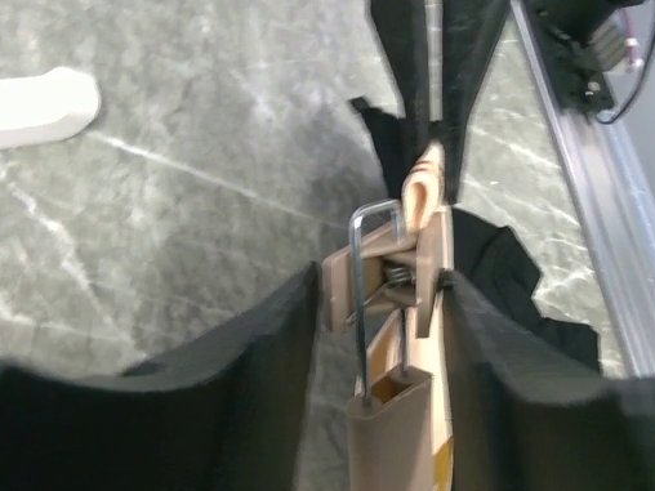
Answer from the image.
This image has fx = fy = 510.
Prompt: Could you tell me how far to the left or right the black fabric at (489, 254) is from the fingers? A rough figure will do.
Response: right: 7 cm

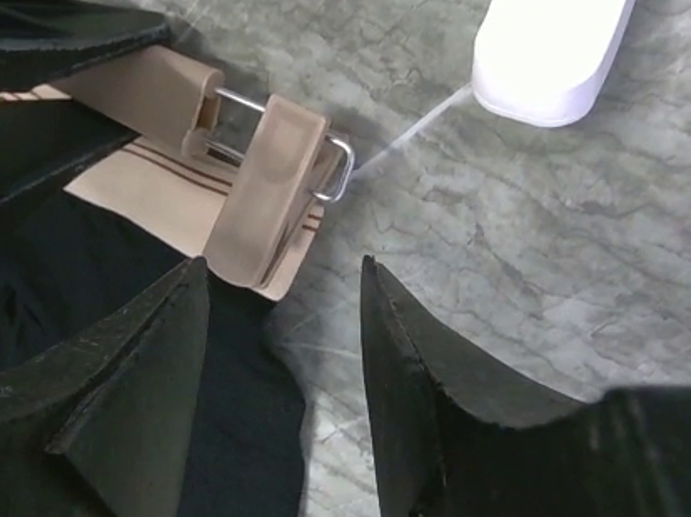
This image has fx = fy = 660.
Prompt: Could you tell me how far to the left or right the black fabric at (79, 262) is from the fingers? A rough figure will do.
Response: left: 9 cm

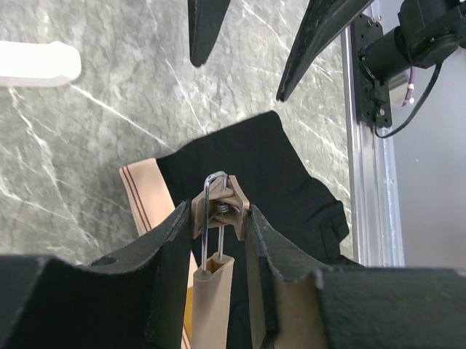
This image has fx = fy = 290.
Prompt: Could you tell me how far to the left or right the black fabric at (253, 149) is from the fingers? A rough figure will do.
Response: right: 3 cm

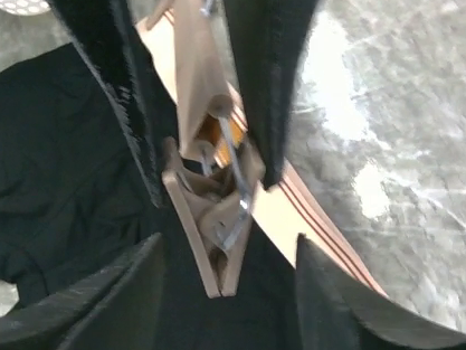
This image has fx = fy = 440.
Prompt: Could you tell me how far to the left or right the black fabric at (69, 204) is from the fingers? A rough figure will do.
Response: left: 12 cm

